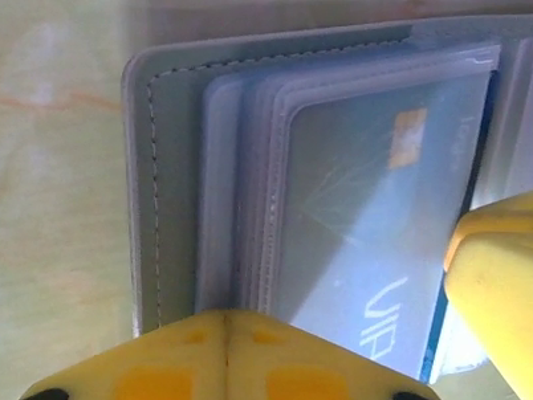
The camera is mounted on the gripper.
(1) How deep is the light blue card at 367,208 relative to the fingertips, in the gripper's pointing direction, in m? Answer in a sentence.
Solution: Measured along the approach axis, the fingertips are short of the light blue card at 367,208 by 0.010 metres.
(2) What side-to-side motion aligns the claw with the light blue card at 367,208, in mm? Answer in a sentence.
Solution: Relative to the jaws, the side-to-side position of the light blue card at 367,208 is 26 millimetres right.
